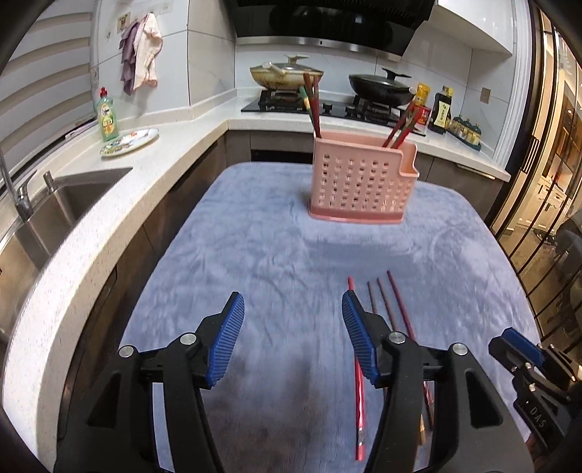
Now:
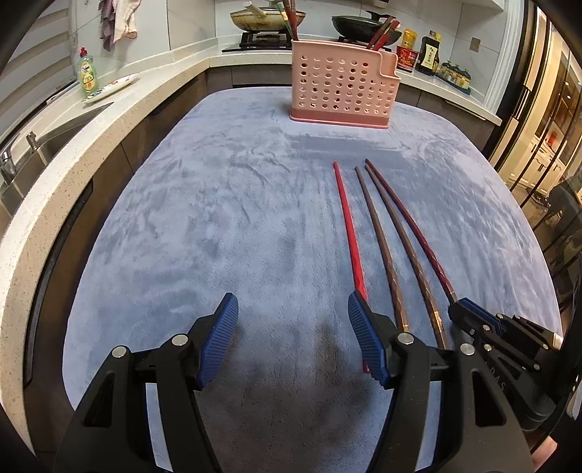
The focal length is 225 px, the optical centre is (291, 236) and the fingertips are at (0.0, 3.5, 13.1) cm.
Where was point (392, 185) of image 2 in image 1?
[400, 298]
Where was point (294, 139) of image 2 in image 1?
[312, 246]
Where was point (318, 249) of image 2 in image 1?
[329, 370]
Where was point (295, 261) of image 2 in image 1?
[310, 381]
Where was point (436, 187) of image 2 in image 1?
[440, 293]
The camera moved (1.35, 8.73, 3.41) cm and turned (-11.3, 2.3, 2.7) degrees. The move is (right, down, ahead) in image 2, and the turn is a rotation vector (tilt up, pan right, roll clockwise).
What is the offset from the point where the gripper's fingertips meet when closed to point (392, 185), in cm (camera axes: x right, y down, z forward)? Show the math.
Same point in image 1: (400, 298)
Lens distortion: too large to triangulate
Depth ≈ 25.7 cm
Right of the camera ≈ 12.7 cm
Down from the camera ≈ -6.5 cm
Offset = (right, down, depth) − fingertips = (12.7, -6.5, 25.7) − (0.0, 3.5, 13.1) = (12.7, -10.0, 12.6) cm
Would closing now pinch that exact spot? no
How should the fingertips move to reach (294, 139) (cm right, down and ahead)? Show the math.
Same point in image 1: (312, 246)
Lens distortion: too large to triangulate
Depth ≈ 30.6 cm
Right of the camera ≈ 0.3 cm
Down from the camera ≈ -14.1 cm
Offset = (right, down, depth) − fingertips = (0.3, -14.1, 30.6) − (0.0, 3.5, 13.1) = (0.3, -17.6, 17.5) cm
Would closing now pinch that exact spot? no
